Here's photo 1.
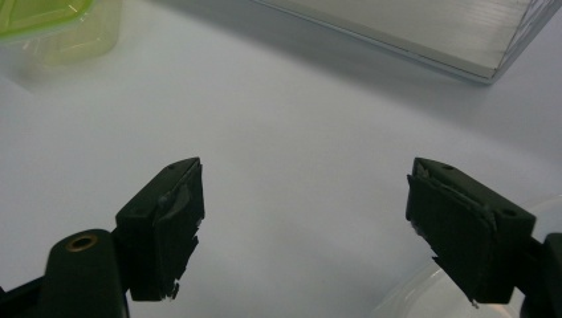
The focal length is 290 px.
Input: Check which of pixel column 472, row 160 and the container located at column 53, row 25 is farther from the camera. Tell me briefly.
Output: It's the container located at column 53, row 25.
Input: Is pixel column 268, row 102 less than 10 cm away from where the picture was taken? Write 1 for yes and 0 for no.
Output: 0
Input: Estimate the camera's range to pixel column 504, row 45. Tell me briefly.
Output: It's 20.9 cm away.
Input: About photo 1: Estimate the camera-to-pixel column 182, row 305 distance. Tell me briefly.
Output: I'd say 18.2 cm.
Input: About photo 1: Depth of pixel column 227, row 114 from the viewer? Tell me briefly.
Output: Maybe 23.5 cm.
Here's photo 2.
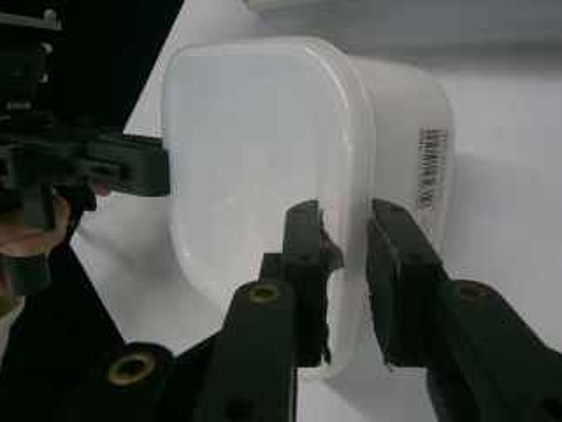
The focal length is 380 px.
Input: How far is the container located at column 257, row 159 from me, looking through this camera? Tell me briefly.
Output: Maybe 14.3 cm.
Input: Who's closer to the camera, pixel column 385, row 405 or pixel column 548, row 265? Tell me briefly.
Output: Looks like pixel column 548, row 265.
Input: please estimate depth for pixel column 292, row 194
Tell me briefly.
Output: Somewhere near 12.3 cm.
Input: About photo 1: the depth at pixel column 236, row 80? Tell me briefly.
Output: It's about 24.7 cm away.
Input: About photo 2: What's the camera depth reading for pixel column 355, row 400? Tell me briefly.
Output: It's roughly 17.1 cm from the lens.
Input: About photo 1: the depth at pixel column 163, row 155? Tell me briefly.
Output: Close to 22.7 cm.
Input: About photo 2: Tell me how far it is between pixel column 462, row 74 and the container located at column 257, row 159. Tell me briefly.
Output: roughly 11.5 cm
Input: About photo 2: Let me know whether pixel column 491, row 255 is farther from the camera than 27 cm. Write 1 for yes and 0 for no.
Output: 0
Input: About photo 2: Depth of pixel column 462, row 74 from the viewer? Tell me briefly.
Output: Its depth is about 18.0 cm.
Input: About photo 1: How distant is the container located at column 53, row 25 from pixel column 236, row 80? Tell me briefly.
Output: ~17.7 cm
